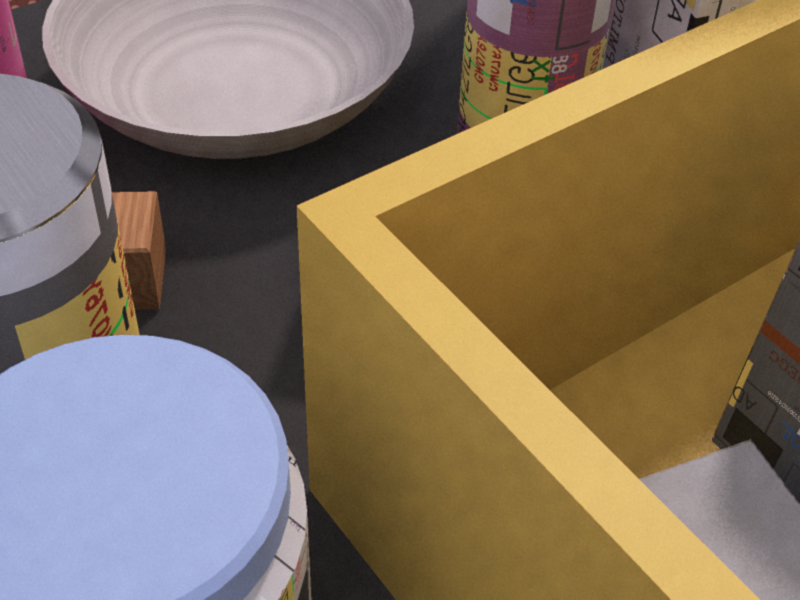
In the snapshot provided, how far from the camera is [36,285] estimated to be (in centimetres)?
29.9

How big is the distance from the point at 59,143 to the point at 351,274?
0.08 metres

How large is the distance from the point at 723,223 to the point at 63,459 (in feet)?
0.79

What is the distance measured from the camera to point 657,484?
0.34 metres

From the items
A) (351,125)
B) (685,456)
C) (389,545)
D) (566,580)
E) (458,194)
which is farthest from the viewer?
(351,125)

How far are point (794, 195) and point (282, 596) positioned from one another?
25.4cm

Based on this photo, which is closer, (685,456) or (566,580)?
(566,580)

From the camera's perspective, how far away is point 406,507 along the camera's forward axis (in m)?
0.32

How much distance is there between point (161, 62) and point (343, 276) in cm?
26.9

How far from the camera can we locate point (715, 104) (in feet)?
1.16

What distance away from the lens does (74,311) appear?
31.4cm

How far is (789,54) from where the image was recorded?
14.24 inches

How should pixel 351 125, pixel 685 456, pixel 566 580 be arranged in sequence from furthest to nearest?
pixel 351 125, pixel 685 456, pixel 566 580

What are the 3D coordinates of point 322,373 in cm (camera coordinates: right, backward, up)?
(-2.1, -32.6, -2.0)

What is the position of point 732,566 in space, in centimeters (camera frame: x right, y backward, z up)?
(8.7, -32.0, -7.0)

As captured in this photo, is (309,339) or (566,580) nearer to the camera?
(566,580)

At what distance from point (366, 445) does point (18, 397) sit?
0.09 meters

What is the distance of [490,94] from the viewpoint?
1.487ft

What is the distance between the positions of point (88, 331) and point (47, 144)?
2.03 inches

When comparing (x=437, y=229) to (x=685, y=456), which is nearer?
(x=437, y=229)

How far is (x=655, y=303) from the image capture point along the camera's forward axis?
0.41 meters

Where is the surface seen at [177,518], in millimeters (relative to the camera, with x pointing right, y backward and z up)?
(-45, -247, -44)

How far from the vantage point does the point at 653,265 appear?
0.40 metres
